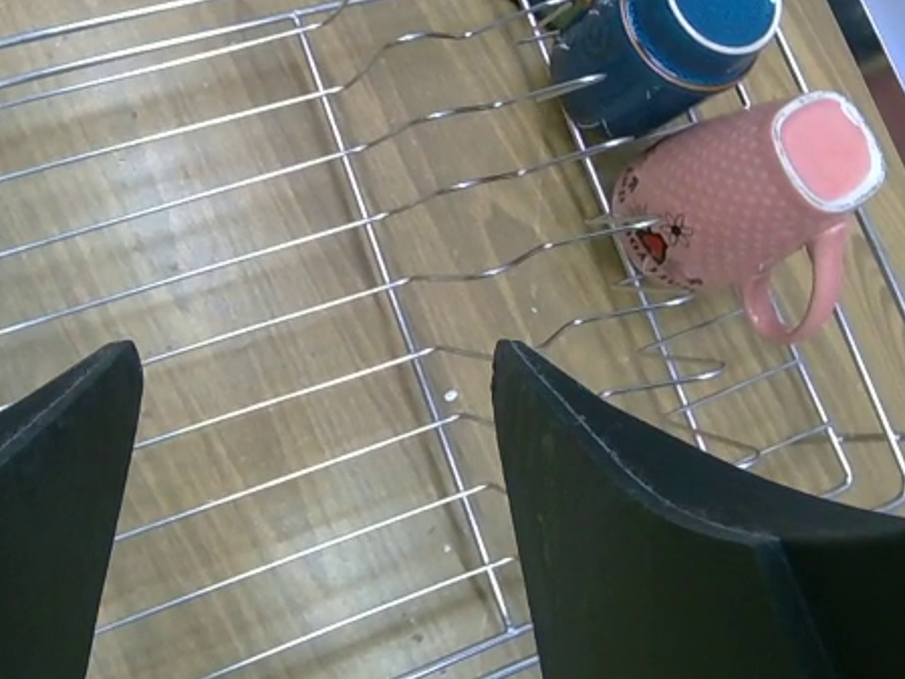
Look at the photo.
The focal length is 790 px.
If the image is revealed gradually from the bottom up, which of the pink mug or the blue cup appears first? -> the pink mug
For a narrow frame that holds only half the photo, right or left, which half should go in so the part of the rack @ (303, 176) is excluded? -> right
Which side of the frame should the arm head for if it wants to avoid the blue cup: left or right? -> left
